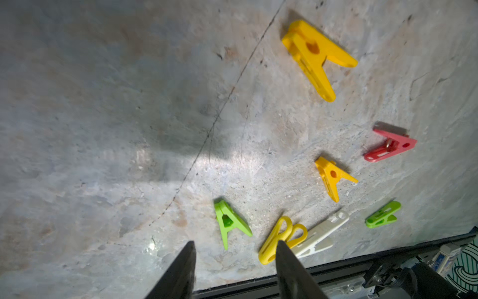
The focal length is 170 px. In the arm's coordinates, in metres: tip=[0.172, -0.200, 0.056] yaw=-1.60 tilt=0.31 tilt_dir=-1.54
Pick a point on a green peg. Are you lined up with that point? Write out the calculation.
Green peg: at (228, 222)
Where the gripper would land: (217, 190)
Gap right in the image ≈ 0.008 m
Gap up in the image ≈ -0.031 m
Image right, in the arm's axes = (cos(yaw), sin(yaw)) = (cos(-1.60), sin(-1.60)) = (-0.029, -1.000)
Image up, in the arm's axes = (-sin(yaw), cos(yaw)) = (1.000, -0.029)
Move = gap right × image right + gap up × image up = 0.008 × (-0.029, -1.000) + (-0.031) × (1.000, -0.029) = (-0.031, -0.007) m
New position = tip + move = (0.172, -0.200) + (-0.031, -0.007) = (0.141, -0.207) m
Distance to move = √((-0.031)² + (-0.007)²) = 0.032 m
Lined up (within 0.02 m)? 0.032 ≥ 0.02, so no
